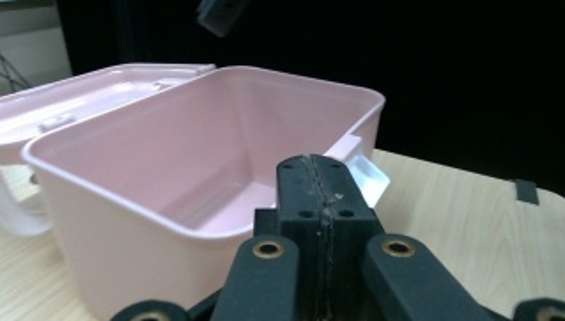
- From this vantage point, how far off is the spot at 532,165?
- 85.0 centimetres.
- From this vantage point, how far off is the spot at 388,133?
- 99.7 centimetres.
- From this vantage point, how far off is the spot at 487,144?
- 88.1 centimetres.
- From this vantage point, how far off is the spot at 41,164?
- 19.9 centimetres.
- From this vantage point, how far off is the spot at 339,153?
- 22.0 centimetres.
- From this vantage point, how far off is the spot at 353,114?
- 32.8 centimetres.
